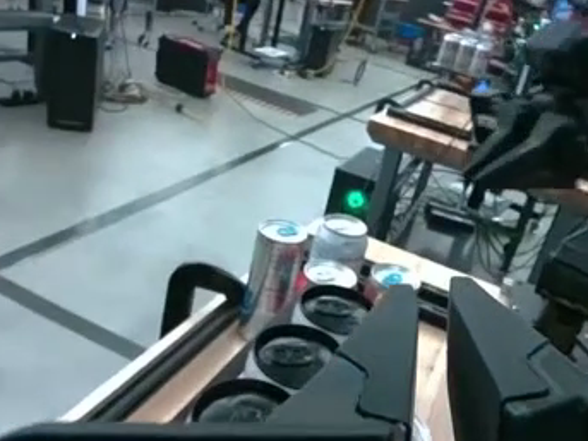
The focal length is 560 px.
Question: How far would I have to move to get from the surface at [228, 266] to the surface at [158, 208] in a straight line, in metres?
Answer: 0.58 m

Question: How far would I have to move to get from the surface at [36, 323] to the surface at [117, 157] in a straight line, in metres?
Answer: 1.54 m

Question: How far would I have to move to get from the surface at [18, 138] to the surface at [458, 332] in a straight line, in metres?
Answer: 3.52 m

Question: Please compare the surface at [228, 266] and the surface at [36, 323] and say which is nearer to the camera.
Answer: the surface at [36, 323]

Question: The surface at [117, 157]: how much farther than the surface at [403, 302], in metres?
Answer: 3.18 m

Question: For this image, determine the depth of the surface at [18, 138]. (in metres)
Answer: 3.22 m

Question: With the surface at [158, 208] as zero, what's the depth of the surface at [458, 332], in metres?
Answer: -2.74 m

